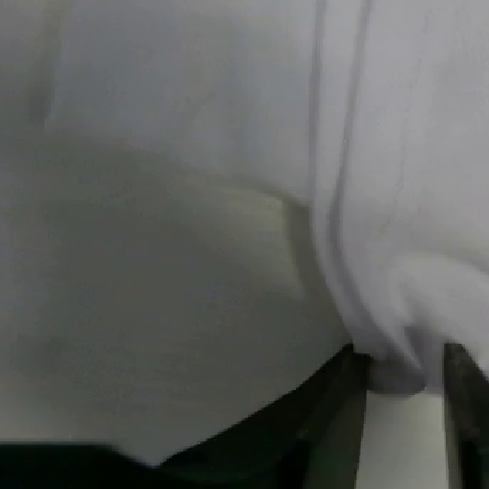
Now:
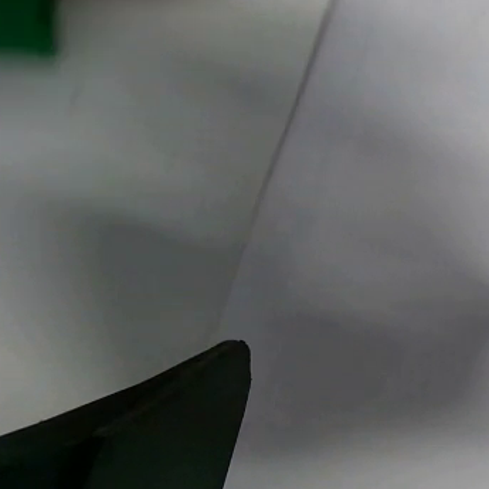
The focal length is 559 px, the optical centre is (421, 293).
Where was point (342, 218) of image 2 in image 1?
out of view
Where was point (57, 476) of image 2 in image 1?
on the gripper
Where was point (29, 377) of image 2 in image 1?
out of view
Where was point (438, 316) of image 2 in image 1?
out of view
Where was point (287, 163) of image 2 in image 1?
out of view
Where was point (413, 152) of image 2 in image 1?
out of view
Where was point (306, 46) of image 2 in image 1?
out of view
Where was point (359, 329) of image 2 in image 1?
out of view
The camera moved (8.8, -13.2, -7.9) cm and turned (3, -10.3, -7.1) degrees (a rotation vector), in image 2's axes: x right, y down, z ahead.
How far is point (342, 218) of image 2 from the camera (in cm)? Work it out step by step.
Same point in image 1: out of view, so can't triangulate
Estimated depth ≈ 15.9 cm
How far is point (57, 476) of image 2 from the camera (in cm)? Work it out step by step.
Same point in image 1: it moves with the camera, so can't triangulate
Estimated depth ≈ 7.3 cm
